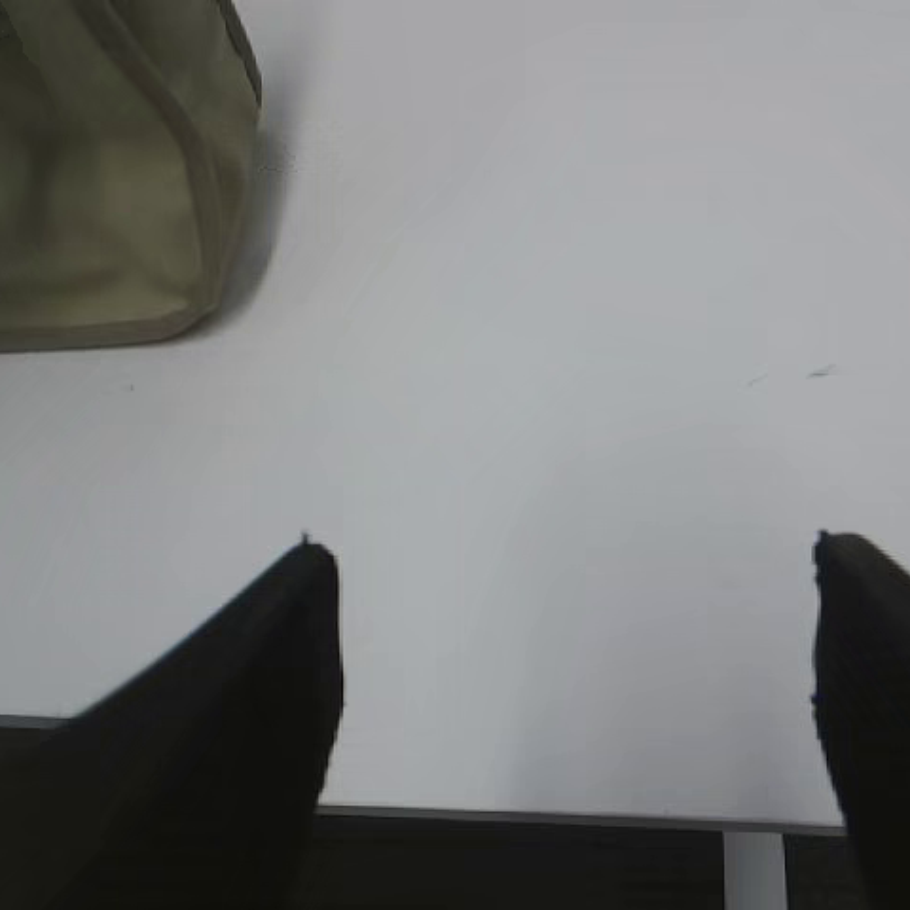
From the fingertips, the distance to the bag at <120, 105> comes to 322 millimetres.
